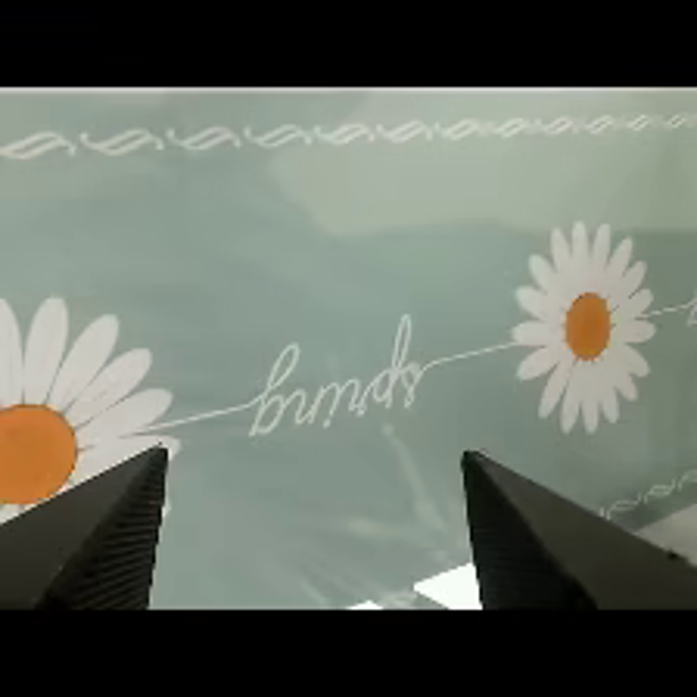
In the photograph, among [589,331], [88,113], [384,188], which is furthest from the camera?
[589,331]

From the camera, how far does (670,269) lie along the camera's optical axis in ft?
1.556

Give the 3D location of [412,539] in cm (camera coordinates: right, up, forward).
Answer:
(4.5, -9.2, 38.1)

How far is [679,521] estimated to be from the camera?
1.633ft

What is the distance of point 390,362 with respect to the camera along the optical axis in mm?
369

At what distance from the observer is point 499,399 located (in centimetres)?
40.7

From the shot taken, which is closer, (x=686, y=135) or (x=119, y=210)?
(x=119, y=210)

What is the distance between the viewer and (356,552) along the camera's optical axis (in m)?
0.364

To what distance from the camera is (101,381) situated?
0.298 meters

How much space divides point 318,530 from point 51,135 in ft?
0.676

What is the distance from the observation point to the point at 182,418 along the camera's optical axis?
1.037 feet

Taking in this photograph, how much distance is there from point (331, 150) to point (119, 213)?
10.5 centimetres

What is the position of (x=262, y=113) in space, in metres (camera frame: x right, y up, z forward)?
(-0.027, 0.108, 0.327)

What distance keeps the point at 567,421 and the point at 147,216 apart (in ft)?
0.879

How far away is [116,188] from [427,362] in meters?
0.173

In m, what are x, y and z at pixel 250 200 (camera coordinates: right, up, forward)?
(-0.032, 0.070, 0.327)

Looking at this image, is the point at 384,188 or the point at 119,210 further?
the point at 384,188

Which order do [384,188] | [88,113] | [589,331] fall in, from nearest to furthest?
[88,113], [384,188], [589,331]

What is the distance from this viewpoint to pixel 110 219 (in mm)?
296

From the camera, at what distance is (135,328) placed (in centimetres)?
30.4

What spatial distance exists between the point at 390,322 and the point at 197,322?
0.100 metres

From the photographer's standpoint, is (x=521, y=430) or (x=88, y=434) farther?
(x=521, y=430)

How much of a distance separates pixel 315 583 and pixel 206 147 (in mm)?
204
